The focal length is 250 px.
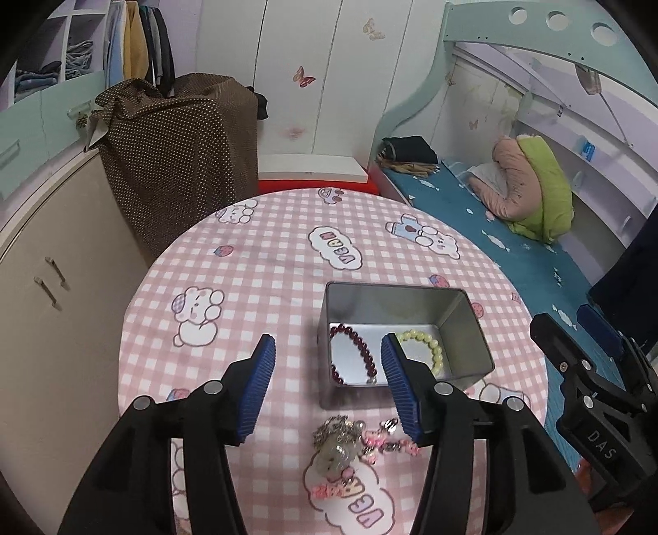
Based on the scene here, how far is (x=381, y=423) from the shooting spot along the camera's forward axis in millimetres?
200

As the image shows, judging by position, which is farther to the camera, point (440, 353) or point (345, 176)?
point (345, 176)

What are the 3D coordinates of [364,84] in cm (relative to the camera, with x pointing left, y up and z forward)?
(-20.6, 112.9, 118.6)

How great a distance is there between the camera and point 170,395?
184mm

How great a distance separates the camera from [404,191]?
1.209 metres

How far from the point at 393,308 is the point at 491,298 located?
0.651 ft

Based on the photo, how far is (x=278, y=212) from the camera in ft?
1.323

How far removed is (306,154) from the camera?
4.808 ft

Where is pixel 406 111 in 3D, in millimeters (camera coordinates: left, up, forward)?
(-481, 1043, 1317)

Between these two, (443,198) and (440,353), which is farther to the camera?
(443,198)

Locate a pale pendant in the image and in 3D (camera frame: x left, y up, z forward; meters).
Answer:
[337,445], at (-0.007, -0.144, 0.183)

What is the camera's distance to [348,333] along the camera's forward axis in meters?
0.259

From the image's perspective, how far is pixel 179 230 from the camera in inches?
32.60

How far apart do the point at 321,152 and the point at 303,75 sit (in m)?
0.521

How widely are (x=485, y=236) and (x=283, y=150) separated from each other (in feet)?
4.067

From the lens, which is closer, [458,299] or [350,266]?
[458,299]

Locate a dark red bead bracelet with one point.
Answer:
(364, 353)

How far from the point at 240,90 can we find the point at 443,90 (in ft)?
4.171

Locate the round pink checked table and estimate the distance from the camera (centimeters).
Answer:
(255,288), 29.0 centimeters

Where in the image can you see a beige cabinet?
[49, 288]

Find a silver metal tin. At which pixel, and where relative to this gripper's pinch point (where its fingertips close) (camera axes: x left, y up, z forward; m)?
(473, 325), offset (-0.138, -0.013, 0.084)

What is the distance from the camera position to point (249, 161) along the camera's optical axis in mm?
980

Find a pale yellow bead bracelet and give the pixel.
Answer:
(434,350)
